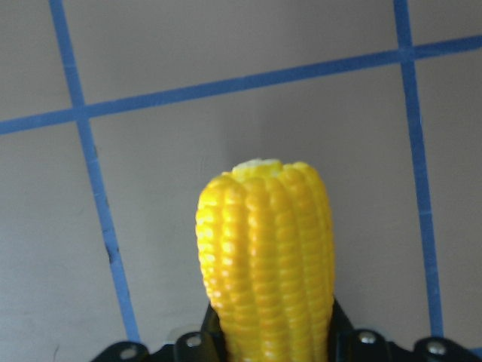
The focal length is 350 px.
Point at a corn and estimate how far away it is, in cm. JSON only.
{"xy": [265, 234], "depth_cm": 10.6}
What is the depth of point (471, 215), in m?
0.24
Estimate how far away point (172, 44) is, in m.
0.23
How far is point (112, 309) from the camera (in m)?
0.25
